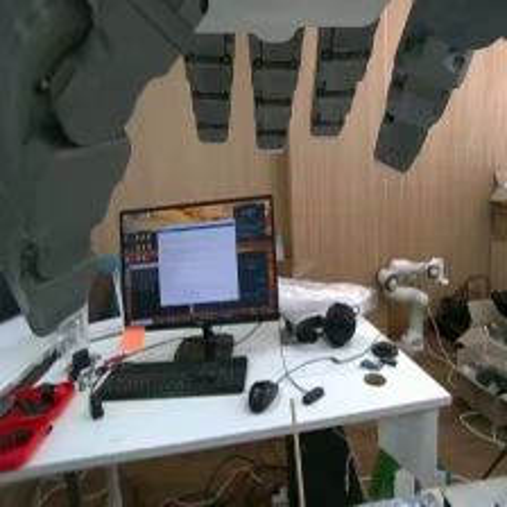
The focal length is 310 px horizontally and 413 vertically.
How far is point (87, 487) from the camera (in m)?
1.628
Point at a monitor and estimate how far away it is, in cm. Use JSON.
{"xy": [202, 265], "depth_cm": 105.3}
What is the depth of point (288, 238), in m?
2.569
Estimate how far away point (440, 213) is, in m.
2.664
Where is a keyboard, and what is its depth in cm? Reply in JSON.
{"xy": [127, 381], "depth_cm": 92.4}
